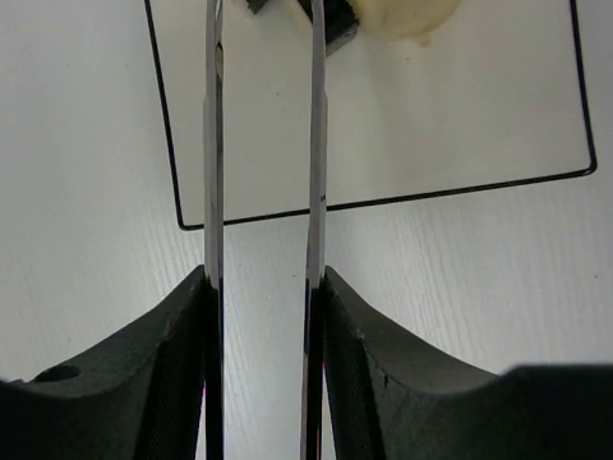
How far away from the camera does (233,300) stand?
29.9 cm

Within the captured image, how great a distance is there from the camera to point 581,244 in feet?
0.91

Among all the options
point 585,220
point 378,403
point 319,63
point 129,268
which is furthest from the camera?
point 129,268

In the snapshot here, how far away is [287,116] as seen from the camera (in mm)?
273

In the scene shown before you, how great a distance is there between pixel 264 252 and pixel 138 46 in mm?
141

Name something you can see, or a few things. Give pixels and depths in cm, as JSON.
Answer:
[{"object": "plate", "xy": [437, 116], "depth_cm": 26.8}]

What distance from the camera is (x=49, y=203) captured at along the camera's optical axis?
29.9 centimetres

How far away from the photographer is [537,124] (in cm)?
26.5

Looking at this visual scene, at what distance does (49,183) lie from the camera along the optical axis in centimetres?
29.7

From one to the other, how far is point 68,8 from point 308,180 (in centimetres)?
17.6

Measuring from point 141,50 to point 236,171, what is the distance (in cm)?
9.2

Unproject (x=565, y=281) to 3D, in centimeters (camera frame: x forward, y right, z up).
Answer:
(28.2, 14.0, -2.8)

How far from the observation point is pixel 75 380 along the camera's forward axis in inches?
2.67

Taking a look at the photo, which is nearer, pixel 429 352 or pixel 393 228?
pixel 429 352

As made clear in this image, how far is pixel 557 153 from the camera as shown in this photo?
0.878ft

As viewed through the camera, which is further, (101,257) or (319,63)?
(101,257)

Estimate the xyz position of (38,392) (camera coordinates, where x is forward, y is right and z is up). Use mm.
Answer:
(41, -23, -14)
